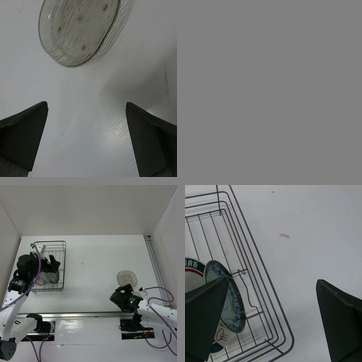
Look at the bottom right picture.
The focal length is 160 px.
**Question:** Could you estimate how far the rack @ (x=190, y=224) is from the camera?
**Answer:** 0.444 m.

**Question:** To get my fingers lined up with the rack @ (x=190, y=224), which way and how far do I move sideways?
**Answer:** Left 0.235 m.

